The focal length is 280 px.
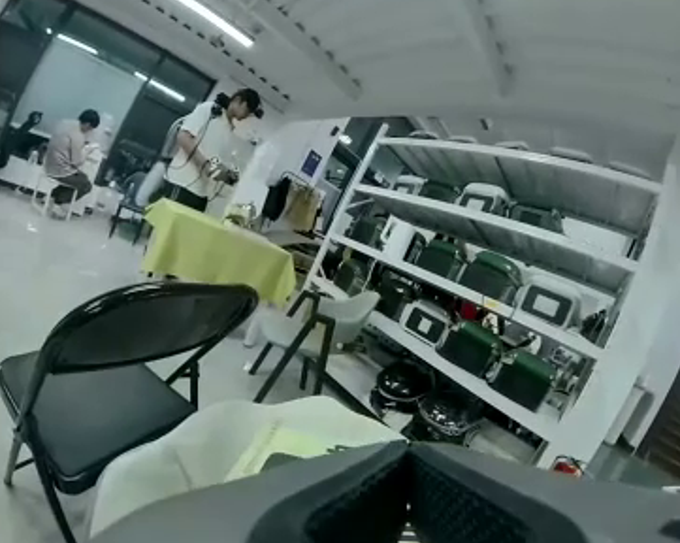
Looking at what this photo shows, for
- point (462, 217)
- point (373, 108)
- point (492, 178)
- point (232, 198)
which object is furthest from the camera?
point (232, 198)

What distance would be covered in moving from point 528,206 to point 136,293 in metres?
1.73

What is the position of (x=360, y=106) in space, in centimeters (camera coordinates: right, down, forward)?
(19.5, -210.5, 345.1)

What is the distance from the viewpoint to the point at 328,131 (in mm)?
5434

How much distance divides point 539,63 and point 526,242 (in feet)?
5.15

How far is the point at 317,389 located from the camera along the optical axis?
1347mm

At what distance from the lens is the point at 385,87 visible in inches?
123.49

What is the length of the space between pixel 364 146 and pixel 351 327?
5.89 meters

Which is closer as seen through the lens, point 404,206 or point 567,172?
point 567,172

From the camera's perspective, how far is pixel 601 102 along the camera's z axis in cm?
147.6

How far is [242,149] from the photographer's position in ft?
14.70

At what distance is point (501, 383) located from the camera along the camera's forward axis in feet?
3.87

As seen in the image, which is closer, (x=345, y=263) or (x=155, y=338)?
(x=155, y=338)

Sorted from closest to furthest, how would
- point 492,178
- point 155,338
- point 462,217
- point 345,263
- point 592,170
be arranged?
point 155,338 → point 592,170 → point 462,217 → point 492,178 → point 345,263

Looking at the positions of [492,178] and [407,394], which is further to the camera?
[492,178]

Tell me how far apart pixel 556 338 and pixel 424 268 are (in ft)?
3.00

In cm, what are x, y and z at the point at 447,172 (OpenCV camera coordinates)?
(82.9, -81.4, 213.9)

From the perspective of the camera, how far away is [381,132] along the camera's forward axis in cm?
222.3

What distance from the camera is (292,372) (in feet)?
6.51

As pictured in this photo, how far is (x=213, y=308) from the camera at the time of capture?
52.1 cm

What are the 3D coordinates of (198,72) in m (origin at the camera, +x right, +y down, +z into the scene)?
(-2.279, -3.063, 3.979)

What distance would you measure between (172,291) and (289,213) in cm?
510.4

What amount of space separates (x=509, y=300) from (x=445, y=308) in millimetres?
433
